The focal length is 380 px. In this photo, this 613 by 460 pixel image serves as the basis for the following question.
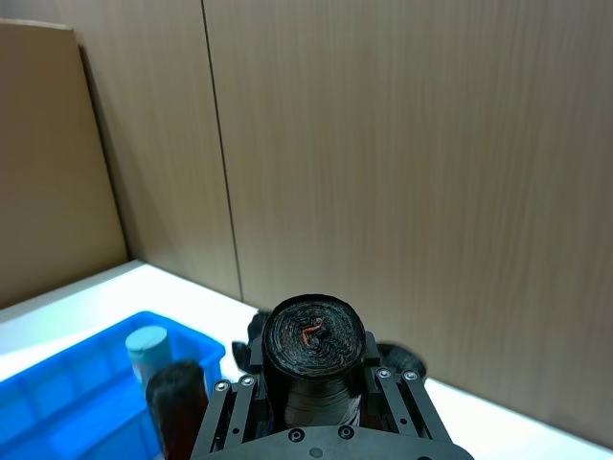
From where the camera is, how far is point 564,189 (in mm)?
331

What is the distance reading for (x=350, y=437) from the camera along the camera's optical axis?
0.11m

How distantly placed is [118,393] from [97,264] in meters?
0.47

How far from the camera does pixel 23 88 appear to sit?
715mm

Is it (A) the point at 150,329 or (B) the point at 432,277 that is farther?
(A) the point at 150,329

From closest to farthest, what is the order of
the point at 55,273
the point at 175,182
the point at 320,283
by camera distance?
the point at 320,283 < the point at 175,182 < the point at 55,273

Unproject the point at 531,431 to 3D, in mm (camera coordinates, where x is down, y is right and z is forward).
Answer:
(216, 243, 401)

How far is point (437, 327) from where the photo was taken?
0.46 meters

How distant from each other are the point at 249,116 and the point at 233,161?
8.3cm

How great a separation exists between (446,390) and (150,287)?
0.59 metres

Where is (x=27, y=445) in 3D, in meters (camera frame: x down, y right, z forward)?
(0.239, -0.309, 0.418)

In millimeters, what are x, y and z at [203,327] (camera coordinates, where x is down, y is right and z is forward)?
(162, -169, 629)

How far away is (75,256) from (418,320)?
0.75 m

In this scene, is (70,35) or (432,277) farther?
(70,35)

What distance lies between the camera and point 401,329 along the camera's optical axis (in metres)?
0.49

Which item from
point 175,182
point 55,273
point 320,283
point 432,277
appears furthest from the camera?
point 55,273

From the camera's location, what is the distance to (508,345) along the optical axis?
406 mm

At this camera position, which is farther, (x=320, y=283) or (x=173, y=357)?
(x=320, y=283)

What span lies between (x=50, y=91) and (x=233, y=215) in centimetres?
47.6

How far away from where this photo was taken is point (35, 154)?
0.75 meters

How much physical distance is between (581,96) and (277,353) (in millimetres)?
329

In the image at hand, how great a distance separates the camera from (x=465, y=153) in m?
0.38

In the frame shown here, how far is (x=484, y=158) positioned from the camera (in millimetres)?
365
